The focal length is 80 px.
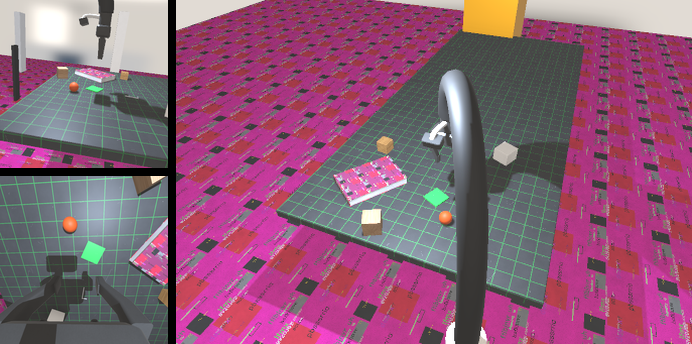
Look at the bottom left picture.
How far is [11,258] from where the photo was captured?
288mm

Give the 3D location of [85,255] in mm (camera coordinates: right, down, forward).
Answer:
(5, -15, 272)

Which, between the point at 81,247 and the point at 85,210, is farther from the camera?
the point at 81,247

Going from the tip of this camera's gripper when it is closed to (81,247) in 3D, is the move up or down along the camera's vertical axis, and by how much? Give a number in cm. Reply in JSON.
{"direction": "up", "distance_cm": 7.3}

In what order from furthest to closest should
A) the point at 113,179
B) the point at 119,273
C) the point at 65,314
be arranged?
the point at 65,314, the point at 119,273, the point at 113,179

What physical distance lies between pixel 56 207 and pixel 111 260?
230mm

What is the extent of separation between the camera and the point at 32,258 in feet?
0.939

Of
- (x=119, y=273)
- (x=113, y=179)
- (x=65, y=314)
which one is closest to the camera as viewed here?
(x=113, y=179)

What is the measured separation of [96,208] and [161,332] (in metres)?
0.599

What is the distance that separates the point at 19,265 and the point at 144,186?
0.420 meters

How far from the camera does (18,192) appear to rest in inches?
8.84

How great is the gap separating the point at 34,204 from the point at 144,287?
1.470 feet

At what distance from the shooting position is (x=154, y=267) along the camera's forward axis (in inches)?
10.03

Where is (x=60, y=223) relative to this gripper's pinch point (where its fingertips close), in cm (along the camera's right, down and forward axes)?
(-5.9, -14.1, 10.9)

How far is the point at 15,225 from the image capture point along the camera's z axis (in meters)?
0.252

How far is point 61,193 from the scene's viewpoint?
0.222 m

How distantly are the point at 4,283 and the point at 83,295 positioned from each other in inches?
12.23

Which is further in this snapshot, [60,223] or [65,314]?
[65,314]

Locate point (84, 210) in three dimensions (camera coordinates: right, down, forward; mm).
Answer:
(1, -138, 233)

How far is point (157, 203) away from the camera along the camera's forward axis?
0.730 feet

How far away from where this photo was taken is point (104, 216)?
0.777 ft

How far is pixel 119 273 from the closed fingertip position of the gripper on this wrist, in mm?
205

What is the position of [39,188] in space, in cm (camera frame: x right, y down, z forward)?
(-11.7, -18.8, 21.9)

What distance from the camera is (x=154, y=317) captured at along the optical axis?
0.358 metres

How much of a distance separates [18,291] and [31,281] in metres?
0.080

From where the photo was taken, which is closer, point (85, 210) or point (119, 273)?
point (85, 210)

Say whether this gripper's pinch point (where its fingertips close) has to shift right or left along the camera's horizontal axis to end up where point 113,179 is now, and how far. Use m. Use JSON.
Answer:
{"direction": "right", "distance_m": 0.082}
